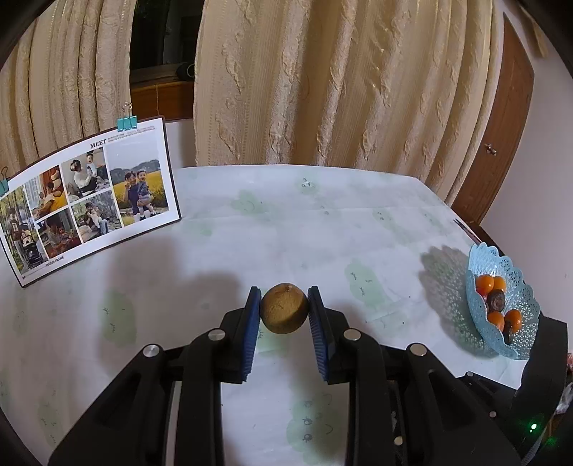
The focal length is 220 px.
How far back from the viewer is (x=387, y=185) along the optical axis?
450 mm

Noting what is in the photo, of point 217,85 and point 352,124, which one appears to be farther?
point 352,124

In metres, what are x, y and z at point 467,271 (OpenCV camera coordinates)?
(0.242, 0.046, 0.212)

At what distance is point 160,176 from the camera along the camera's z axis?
241 millimetres

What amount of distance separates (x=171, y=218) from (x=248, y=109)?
374 mm

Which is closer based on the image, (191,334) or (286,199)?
(191,334)

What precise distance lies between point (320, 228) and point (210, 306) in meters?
0.18

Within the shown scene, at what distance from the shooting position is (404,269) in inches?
10.54

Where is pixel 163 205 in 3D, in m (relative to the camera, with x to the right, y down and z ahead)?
(-0.158, -0.040, 0.256)

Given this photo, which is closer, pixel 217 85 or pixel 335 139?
pixel 217 85

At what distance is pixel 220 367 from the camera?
0.06m

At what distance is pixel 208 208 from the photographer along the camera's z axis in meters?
0.30

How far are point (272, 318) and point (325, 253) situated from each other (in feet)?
0.57

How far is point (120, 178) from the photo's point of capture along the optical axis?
20.7 cm

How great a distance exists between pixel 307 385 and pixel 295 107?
0.65 metres

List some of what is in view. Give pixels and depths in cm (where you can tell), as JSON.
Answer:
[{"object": "photo collage board", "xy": [90, 201]}, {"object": "light blue lace-pattern basket", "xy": [482, 312]}, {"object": "wooden door", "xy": [501, 118]}, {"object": "round brown-green fruit", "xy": [284, 313], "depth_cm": 10.8}]

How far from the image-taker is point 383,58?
413 mm

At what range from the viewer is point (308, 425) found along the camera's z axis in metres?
0.13
